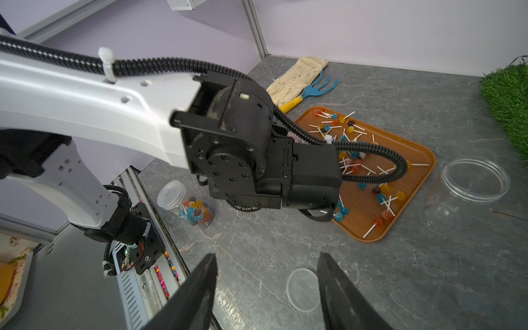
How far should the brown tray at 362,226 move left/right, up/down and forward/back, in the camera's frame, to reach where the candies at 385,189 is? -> 1.9 inches right, 2.3 inches up and 0.6 inches forward
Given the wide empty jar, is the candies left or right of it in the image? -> left
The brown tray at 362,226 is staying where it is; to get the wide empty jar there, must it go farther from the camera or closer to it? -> farther
